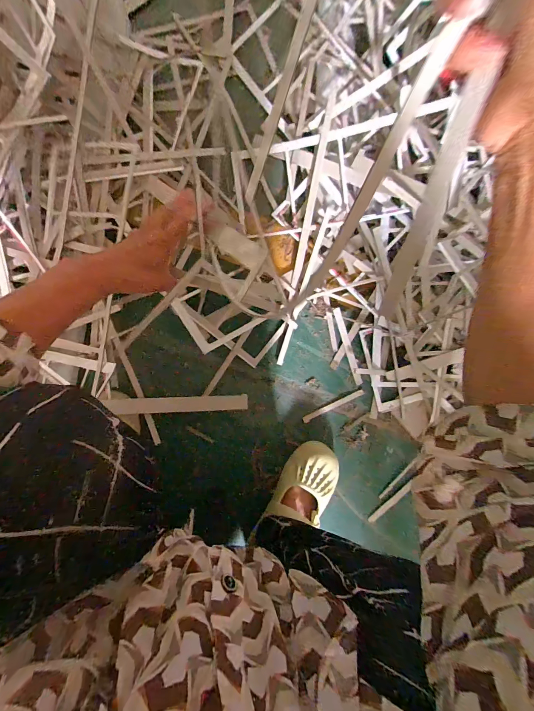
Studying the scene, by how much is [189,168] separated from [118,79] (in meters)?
0.17

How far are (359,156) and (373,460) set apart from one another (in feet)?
1.84

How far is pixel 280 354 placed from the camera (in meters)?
0.57

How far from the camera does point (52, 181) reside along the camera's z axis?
1.522 feet

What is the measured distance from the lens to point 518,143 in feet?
0.55

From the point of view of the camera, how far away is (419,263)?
0.52m

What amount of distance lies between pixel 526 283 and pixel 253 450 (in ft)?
1.55

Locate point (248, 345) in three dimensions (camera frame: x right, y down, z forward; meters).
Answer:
(-0.035, -0.018, 0.559)

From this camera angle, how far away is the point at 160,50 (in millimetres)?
521

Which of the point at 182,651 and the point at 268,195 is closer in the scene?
the point at 182,651

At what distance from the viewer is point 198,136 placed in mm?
531

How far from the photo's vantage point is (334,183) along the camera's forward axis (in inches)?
21.93

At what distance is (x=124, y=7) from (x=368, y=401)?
2.705ft

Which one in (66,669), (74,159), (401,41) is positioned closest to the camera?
(66,669)

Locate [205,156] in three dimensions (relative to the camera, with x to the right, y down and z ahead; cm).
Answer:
(-10.9, -34.9, 52.7)

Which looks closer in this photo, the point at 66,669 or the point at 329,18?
the point at 66,669

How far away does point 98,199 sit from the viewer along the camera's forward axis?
489 mm

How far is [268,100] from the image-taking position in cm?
55.8

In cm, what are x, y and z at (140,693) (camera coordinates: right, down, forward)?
(-6.3, 17.0, 15.1)

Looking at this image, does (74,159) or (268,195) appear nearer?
(74,159)

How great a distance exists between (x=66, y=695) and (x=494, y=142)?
1.266ft

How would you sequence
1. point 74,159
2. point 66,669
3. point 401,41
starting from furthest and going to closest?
point 401,41
point 74,159
point 66,669

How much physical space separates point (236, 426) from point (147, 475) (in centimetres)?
17.0
